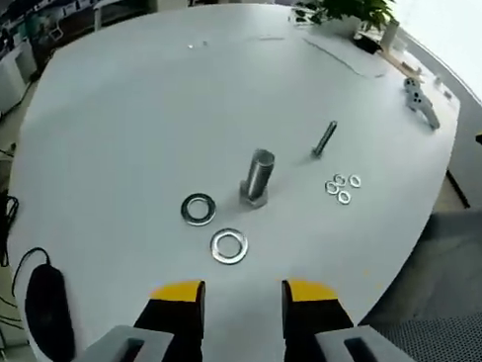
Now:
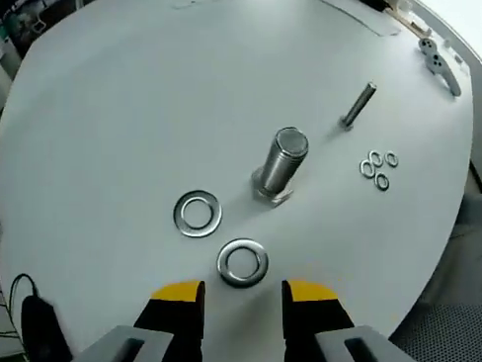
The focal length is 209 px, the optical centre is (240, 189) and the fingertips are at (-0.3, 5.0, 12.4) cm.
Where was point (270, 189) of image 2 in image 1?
[252, 194]
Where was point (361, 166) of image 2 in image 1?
[326, 185]
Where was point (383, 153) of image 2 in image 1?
[347, 176]
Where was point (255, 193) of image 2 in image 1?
[241, 198]
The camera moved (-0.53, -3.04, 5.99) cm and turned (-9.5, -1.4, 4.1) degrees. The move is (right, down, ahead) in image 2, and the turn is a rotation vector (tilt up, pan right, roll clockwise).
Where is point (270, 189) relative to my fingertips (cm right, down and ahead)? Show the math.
In image 1: (252, 194)
Lens distortion: small
With the camera's turn undone = (252, 194) rotated by (9.5, 1.4, -4.1) degrees = (256, 158)
Disparity in y = 158 − 189 = -31 px
Pixels from centre = 158 − 189 = -31 px
Depth = (focal length × move down − pixels from centre × move ahead) ÷ disparity = (209 × (-3.04) − (-31) × 5.99) ÷ (-31) = (-635.36 − (-185.69)) ÷ (-31) = -449.67 ÷ (-31) = 14.5 cm
Right of the camera = (x − centre x) × depth ÷ focal length = (270 − 240) × 14.5 ÷ 209 = 2.1 cm
Down from the camera = (y − centre y) × depth ÷ focal length = (189 − 189) × 14.5 ÷ 209 = 0.0 cm
Offset = (right, down, depth) − fingertips = (2.1, 0.0, 14.5) − (-0.3, 5.0, 12.4) = (2.4, -5.0, 2.1) cm
If I closed now, would that point be between the fingertips? no
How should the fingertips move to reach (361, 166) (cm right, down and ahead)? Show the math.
In image 1: (326, 185)
Lens distortion: too large to triangulate
Depth ≈ 17.6 cm
Right of the camera ≈ 11.6 cm
Down from the camera ≈ -2.1 cm
Offset = (right, down, depth) − fingertips = (11.6, -2.1, 17.6) − (-0.3, 5.0, 12.4) = (11.9, -7.1, 5.2) cm
If I closed now, would that point be between the fingertips? no
